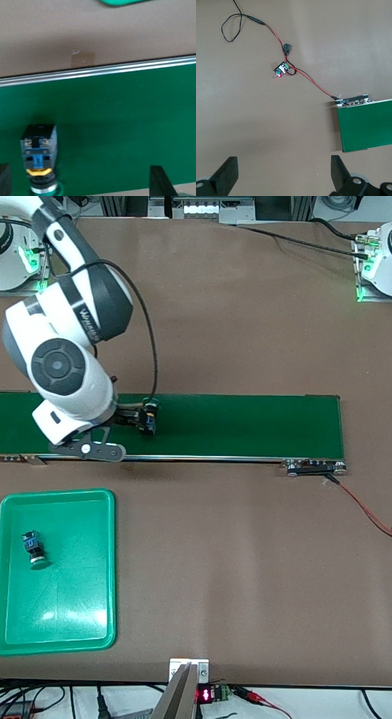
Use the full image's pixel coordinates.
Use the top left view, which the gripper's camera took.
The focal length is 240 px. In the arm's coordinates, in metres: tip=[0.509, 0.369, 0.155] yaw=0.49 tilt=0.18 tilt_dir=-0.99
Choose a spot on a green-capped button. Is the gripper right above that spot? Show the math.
Green-capped button: at (40, 161)
Where the gripper would land: (85, 117)
Offset right in the picture ≈ -0.043 m
Offset up in the picture ≈ -0.030 m
Picture right, in the arm's axes = (cos(yaw), sin(yaw)) = (cos(0.49), sin(0.49)) = (0.882, 0.471)
Picture up, in the arm's axes = (-sin(yaw), cos(yaw)) = (-0.471, 0.882)
Move = offset right × picture right + offset up × picture up = -0.043 × (0.882, 0.471) + (-0.030) × (-0.471, 0.882) = (-0.024, -0.047) m
New position = tip + move = (0.509, 0.369) + (-0.024, -0.047) = (0.485, 0.322) m
Distance to move = √((-0.024)² + (-0.047)²) = 0.053 m
Lined up (within 0.02 m)? 0.053 ≥ 0.02, so no
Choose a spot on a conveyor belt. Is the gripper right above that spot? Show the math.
Conveyor belt: at (145, 128)
Where the gripper would land: (85, 117)
Offset right in the picture ≈ 0.065 m
Offset up in the picture ≈ -0.014 m
Picture right, in the arm's axes = (cos(yaw), sin(yaw)) = (cos(0.49), sin(0.49)) = (0.882, 0.471)
Picture up, in the arm's axes = (-sin(yaw), cos(yaw)) = (-0.471, 0.882)
Move = offset right × picture right + offset up × picture up = 0.065 × (0.882, 0.471) + (-0.014) × (-0.471, 0.882) = (0.064, 0.018) m
New position = tip + move = (0.509, 0.369) + (0.064, 0.018) = (0.573, 0.387) m
Distance to move = √(0.064² + 0.018²) = 0.066 m
Lined up (within 0.02 m)? 0.066 ≥ 0.02, so no
